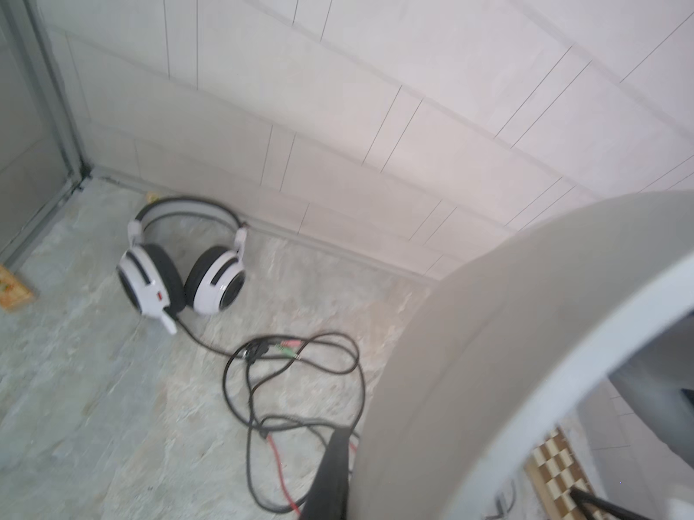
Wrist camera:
Compare the depth of the spot at pixel (33,76) and the spot at pixel (42,365). Which is farther? Answer in a sentence. The spot at pixel (33,76) is the farther one.
Is the camera more than 0.5 m away from the spot at pixel (294,488)? Answer yes or no. No
Which of the two, the spot at pixel (46,222) or the spot at pixel (452,229), is further from the camera? Answer in a sentence. That would be the spot at pixel (452,229).
Is the spot at pixel (136,22) less than 0.2 m away from where the picture was taken? Answer yes or no. No
What's the straight distance from the spot at pixel (294,488) over to the spot at pixel (112,342)? In m, please. Tell me briefly. ~0.312 m
